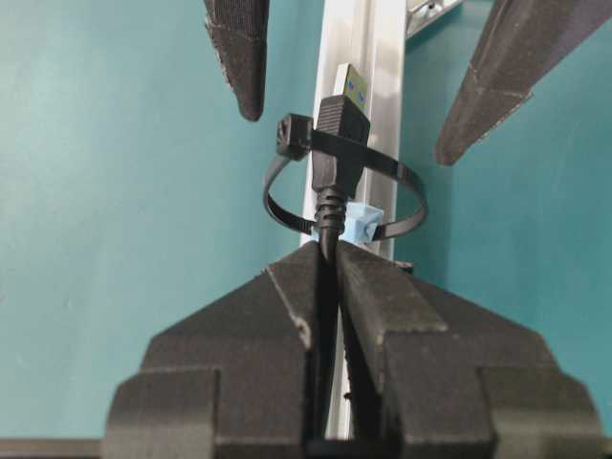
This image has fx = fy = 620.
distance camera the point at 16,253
Maybe 8 inches.
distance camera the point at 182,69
Maybe 9 inches.
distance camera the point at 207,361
Maybe 3 inches.
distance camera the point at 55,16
Maybe 10 inches.
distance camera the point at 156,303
Maybe 8 inches.
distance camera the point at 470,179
Maybe 9 inches.
